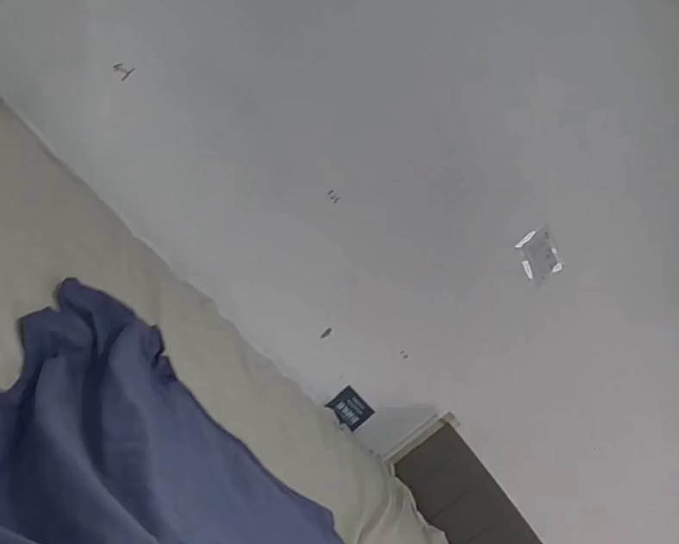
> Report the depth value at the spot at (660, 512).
about 121.9 in
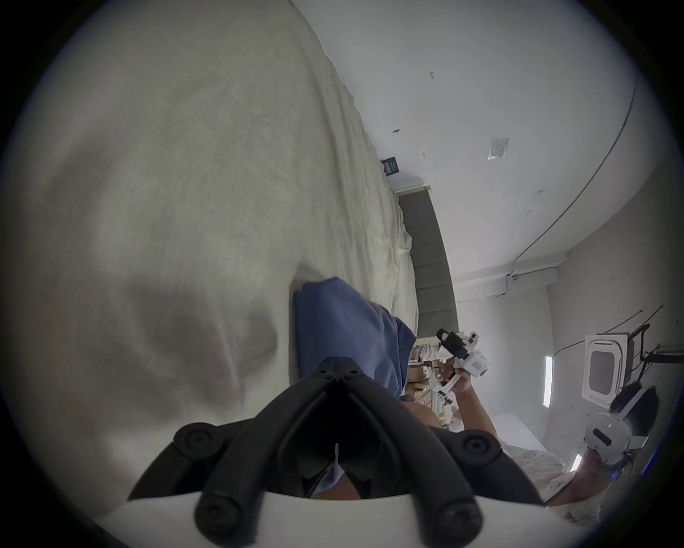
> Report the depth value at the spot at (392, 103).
about 32.7 in
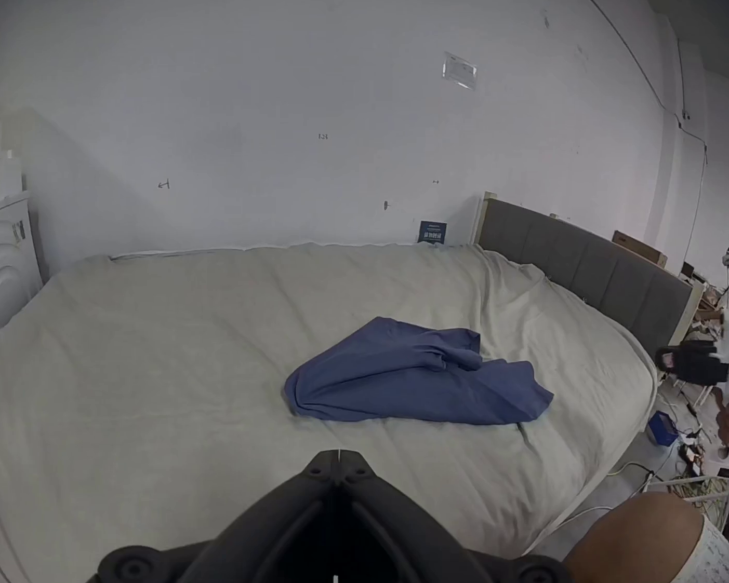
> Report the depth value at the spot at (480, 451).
about 14.4 in
